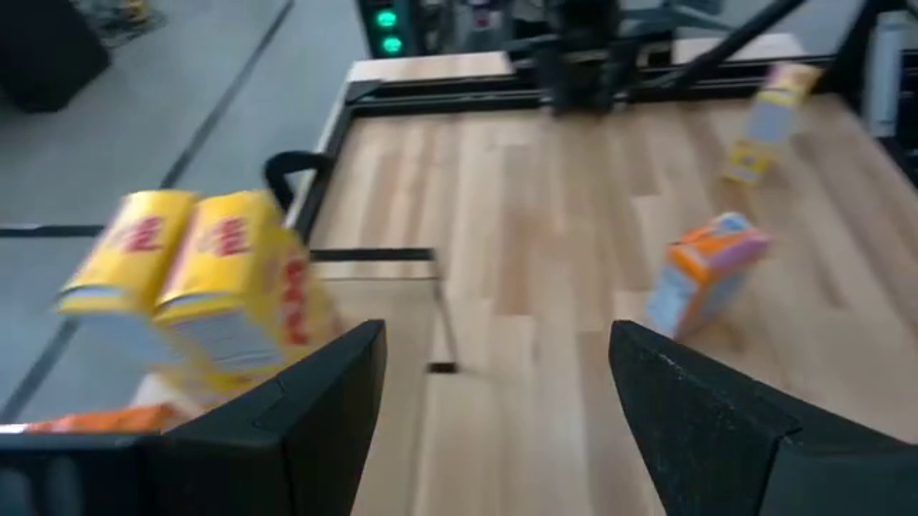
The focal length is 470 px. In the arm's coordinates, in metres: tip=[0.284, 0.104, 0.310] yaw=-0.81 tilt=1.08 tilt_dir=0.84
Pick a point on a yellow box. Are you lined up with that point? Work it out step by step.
Yellow box: at (247, 310)
Spot straight below the gripper: below the picture
Error right in the picture ≈ -0.113 m
Error up in the picture ≈ 0.061 m
Picture right, in the arm's axes = (cos(yaw), sin(yaw)) = (cos(-0.81), sin(-0.81)) = (0.689, -0.724)
Picture up, in the arm's axes = (-sin(yaw), cos(yaw)) = (0.724, 0.689)
Move = error right * picture right + error up * picture up = -0.113 * (0.689, -0.724) + 0.061 * (0.724, 0.689) = (-0.034, 0.124) m
New position = tip + move = (0.284, 0.104) + (-0.034, 0.124) = (0.250, 0.228) m
Distance to move = sqrt((-0.034)^2 + 0.124^2) = 0.129 m
Lined up (within 0.02 m)? 0.129 >= 0.02, so no
